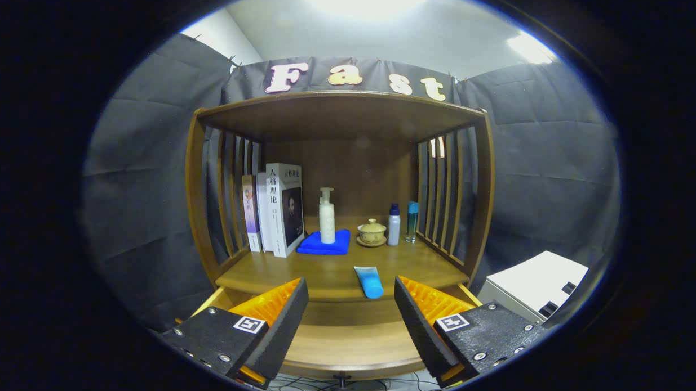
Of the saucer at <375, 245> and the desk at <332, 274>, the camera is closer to the desk.
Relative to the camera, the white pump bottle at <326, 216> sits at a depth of fifty-three centimetres.
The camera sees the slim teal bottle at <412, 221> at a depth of fifty-three centimetres.
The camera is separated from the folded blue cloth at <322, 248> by forty-six centimetres.
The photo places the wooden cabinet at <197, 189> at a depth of twenty-five centimetres.
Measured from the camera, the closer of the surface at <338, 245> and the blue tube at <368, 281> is the blue tube at <368, 281>.
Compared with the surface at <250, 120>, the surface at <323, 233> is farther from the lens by twenty centimetres.
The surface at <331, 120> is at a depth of thirty-eight centimetres.
